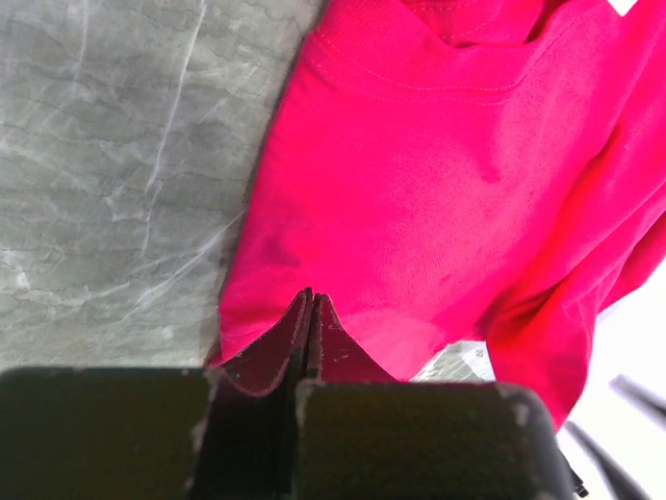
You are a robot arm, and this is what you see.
Input: Guess how far the spot at pixel <264, 182> is from the lens. Tell me briefly.
Output: 0.140m or so.
Input: Out of the cloth at <437, 167> and the spot at pixel <57, 255>, which is closer in? Tell me briefly.
Output: Looks like the spot at pixel <57, 255>.
Input: Would you say the spot at pixel <572, 79> or the spot at pixel <329, 22> is farther from the camera? Tell me briefly.
Output: It would be the spot at pixel <572, 79>.
Input: Between the spot at pixel <329, 22> and the cloth at <437, 167>, how far is it? Tell me briefly.
Output: approx 0.088m
Input: Find the distance between the spot at pixel <625, 50> and the spot at pixel <264, 182>. Tell me briefly.
Output: That's roughly 0.181m.
Input: Please compute the straight-line distance between the spot at pixel <636, 151> and the spot at pixel <57, 255>. Tell me briefly.
Output: About 0.284m, straight-line.
